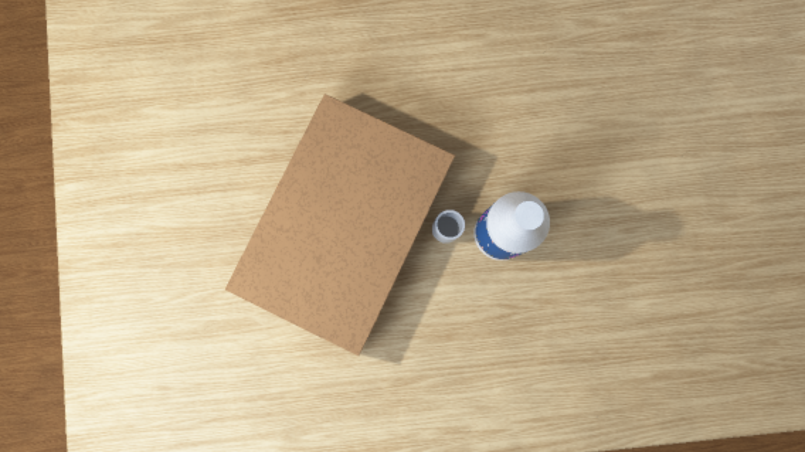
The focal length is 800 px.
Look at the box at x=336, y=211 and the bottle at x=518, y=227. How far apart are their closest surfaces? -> about 6cm
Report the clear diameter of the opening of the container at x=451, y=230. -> about 3cm
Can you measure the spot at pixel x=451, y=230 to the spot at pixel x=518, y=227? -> about 16cm
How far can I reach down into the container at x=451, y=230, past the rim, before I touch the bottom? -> about 3cm
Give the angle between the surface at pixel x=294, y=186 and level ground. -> about 0°
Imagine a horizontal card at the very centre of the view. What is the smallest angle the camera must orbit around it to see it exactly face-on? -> about 8°
